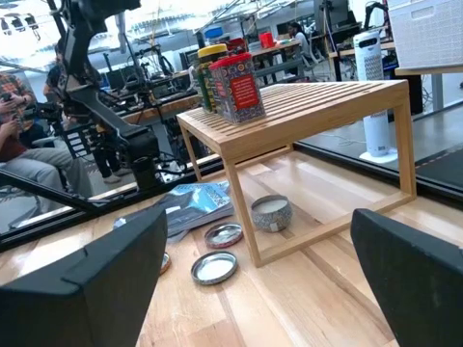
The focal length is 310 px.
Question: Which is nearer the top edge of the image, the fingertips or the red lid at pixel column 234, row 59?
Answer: The red lid at pixel column 234, row 59.

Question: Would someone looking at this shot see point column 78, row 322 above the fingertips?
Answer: No.

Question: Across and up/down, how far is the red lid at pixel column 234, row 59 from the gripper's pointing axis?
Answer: Left by 0.8 centimeters, then up by 5.2 centimeters.

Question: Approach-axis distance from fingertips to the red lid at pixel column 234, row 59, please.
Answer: 30.1 centimeters.

